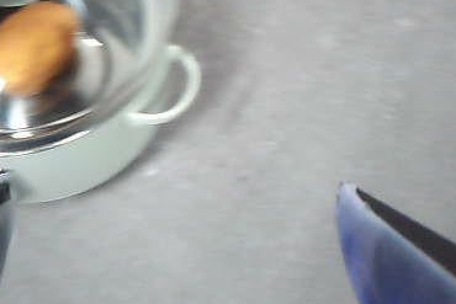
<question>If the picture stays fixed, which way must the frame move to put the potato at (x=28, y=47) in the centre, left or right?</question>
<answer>Left.</answer>
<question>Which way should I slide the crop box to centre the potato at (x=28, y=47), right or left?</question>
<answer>Left.</answer>
